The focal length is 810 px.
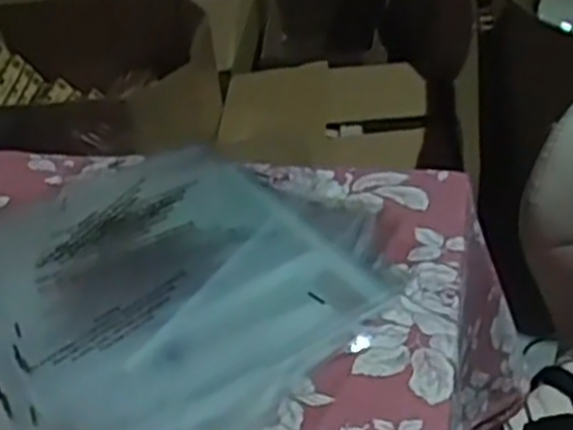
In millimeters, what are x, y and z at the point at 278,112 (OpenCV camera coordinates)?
(-14, -187, 1484)

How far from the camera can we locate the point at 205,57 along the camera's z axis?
1.414 metres

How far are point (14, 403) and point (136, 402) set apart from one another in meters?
0.074

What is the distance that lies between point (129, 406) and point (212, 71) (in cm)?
106.6

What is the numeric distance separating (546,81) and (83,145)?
0.683m

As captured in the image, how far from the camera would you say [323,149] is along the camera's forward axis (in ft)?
4.767

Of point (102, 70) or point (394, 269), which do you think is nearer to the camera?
point (394, 269)

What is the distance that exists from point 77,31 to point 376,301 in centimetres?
129.8

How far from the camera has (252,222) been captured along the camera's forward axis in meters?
0.571

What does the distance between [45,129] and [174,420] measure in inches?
33.79

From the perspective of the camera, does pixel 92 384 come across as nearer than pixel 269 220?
Yes

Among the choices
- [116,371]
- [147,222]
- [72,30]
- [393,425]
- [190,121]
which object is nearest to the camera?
[393,425]

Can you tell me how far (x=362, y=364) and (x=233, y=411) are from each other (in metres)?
0.080

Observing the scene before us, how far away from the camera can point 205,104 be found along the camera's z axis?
4.596 ft

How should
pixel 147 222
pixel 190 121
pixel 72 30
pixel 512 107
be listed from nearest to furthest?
pixel 147 222 → pixel 512 107 → pixel 190 121 → pixel 72 30

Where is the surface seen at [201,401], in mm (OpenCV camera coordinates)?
(-48, 105, 462)

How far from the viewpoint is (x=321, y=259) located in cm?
53.3

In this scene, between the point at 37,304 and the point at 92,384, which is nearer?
the point at 92,384

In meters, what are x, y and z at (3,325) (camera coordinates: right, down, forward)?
(-0.183, 0.072, 0.528)

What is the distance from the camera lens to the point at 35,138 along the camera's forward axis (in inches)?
48.39

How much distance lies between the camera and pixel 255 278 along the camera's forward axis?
1.729ft

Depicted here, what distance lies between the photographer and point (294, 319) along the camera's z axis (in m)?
0.499

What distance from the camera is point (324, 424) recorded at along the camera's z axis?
44.7cm
